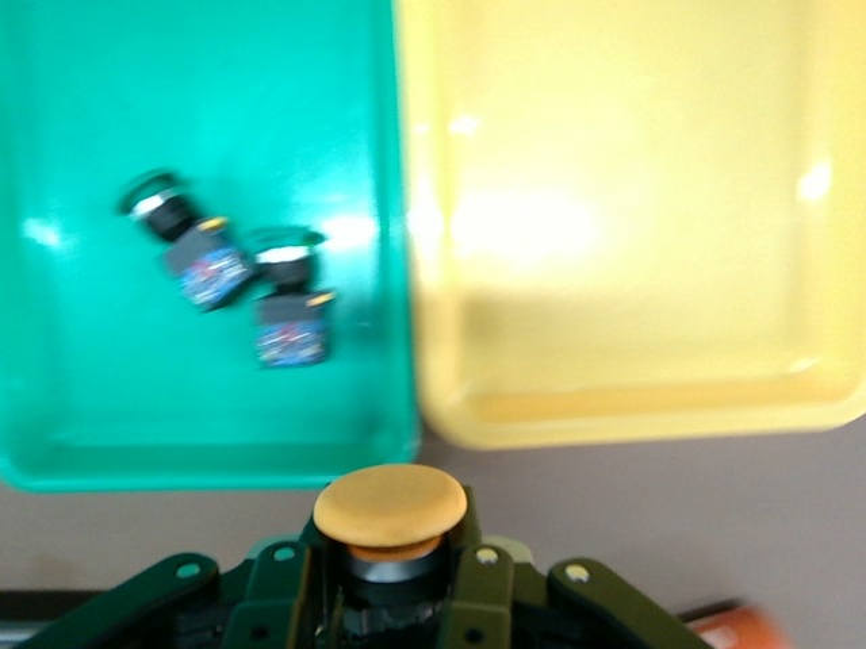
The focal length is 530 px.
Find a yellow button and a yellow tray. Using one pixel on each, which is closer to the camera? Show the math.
Yellow button: at (389, 506), depth ≈ 13.1 cm
Yellow tray: at (639, 172), depth ≈ 30.6 cm
Compare the depths: 13.1 < 30.6
Closer to the camera: yellow button
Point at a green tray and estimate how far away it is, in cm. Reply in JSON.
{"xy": [263, 100], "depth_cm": 30.4}
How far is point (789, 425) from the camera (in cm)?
30.0
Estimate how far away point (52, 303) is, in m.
0.319
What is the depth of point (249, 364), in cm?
32.2
